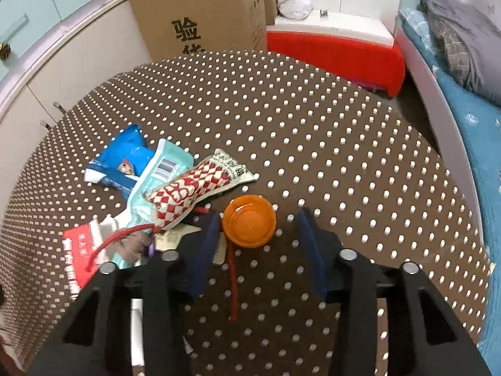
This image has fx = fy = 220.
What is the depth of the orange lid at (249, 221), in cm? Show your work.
Actual span: about 3.0 cm
Edge pixels: (249, 194), (249, 248)
Span in pixels = 248 - 194 = 54 px
Depth = focal length * actual span / span in pixels = 220 * 3.0 / 54 = 12.2 cm
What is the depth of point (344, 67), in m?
1.04
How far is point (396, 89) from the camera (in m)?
1.04
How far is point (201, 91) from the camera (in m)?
0.20
